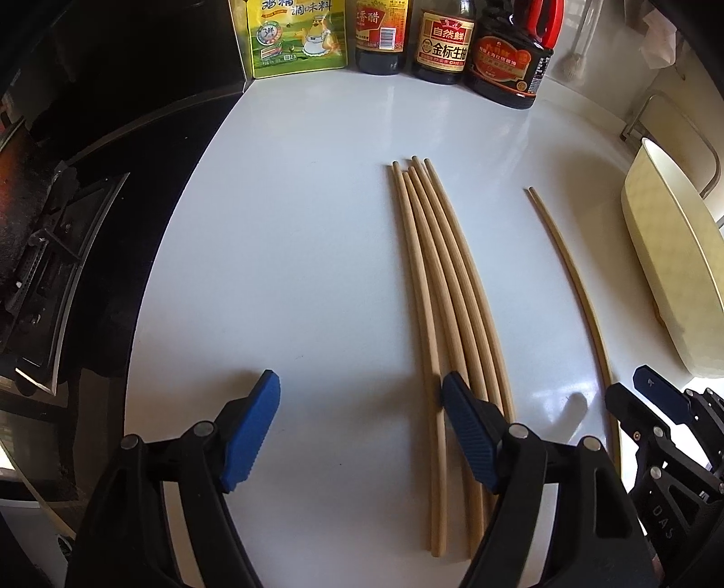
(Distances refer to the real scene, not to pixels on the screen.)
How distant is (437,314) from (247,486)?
13.0 cm

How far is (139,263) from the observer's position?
15.1 cm

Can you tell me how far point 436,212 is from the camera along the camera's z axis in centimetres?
16.3

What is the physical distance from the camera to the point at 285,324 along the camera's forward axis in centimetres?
13.7

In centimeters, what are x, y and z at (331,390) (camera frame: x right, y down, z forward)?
(-1.4, 4.1, 12.5)

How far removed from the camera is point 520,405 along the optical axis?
0.121 meters

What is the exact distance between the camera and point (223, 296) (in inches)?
5.59

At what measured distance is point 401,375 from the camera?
12.8 centimetres

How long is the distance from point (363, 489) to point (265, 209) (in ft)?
0.556

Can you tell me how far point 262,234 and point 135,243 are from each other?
11.4cm

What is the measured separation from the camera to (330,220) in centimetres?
16.2

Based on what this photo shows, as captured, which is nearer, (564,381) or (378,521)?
(378,521)

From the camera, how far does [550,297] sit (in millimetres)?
145

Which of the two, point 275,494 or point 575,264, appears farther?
point 575,264

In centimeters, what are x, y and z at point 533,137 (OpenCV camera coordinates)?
(18.9, -18.1, 22.0)

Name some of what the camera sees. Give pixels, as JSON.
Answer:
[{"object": "dark stove", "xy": [40, 253]}]

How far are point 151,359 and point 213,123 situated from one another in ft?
0.796
